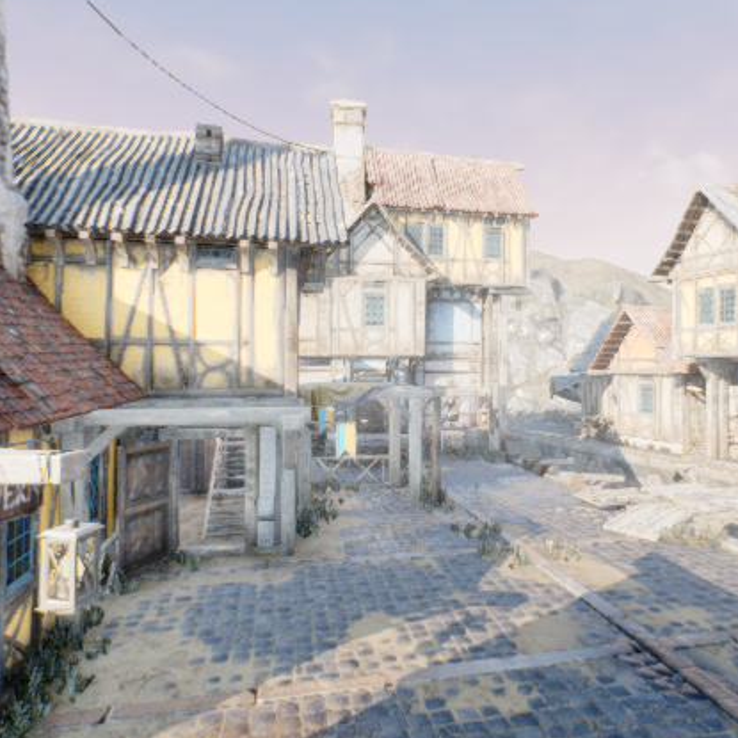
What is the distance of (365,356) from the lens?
22.1 metres

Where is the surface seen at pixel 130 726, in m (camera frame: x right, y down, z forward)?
(-2.29, 3.48, 5.92)

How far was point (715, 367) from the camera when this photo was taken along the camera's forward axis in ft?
67.3

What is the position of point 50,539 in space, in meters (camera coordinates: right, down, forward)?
(-2.19, 1.18, 4.25)

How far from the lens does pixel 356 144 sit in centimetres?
2412

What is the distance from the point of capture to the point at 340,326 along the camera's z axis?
72.1 ft

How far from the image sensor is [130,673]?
273 inches

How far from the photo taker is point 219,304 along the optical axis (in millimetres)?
10987

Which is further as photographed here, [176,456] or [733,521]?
[733,521]

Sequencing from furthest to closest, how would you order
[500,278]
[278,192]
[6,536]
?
[500,278] → [278,192] → [6,536]

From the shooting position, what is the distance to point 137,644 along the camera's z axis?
25.0 ft

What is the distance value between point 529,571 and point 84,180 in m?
11.0

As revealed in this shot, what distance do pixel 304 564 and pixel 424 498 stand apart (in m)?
5.51

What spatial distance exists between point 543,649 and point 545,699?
3.59 feet

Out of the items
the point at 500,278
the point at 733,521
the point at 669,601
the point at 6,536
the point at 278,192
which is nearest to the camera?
the point at 6,536

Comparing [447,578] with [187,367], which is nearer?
[447,578]

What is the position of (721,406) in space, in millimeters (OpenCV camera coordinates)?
(13550, 1422, 20652)

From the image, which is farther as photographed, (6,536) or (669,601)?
(669,601)

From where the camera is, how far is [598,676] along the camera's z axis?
6.36 m

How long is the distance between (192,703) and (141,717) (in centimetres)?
48

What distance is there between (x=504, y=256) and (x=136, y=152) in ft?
49.0

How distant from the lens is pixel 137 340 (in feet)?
35.3

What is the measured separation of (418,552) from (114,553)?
17.0 feet
